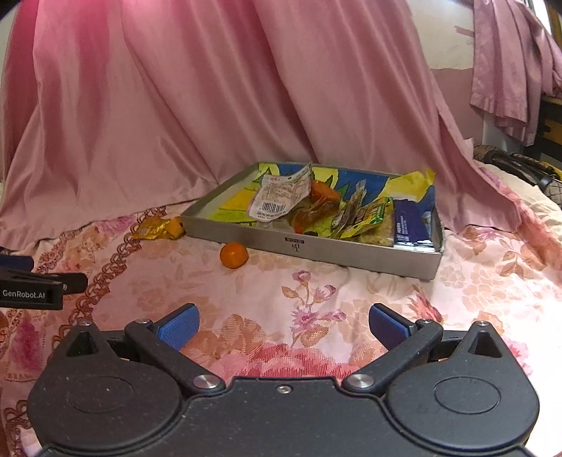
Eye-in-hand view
What is the depth value of the surface at (154,150) in centimetres?
About 53.1 cm
What's the distance to the surface at (165,148) from the camera position in centimetres?
About 53.8 cm
Guess how far the surface at (72,254) is from the lens. Report lengths in centimetres.
About 33.2 cm
What's the range from the camera to the surface at (341,299) in centimetres?
About 25.4 cm
In this photo, does the surface at (293,210) lie less than 20 cm from the point the shot was taken from?
No
Can you tell how far the surface at (507,219) is from the camera in centimetres?
About 29.5 cm
Compute the norm of the vector from the surface at (252,296) to the surface at (507,219). Report lengths in centimetres.
About 39.1 cm
What distance separates the surface at (154,150) from the surface at (165,148) in centimetres?
About 3.0 cm
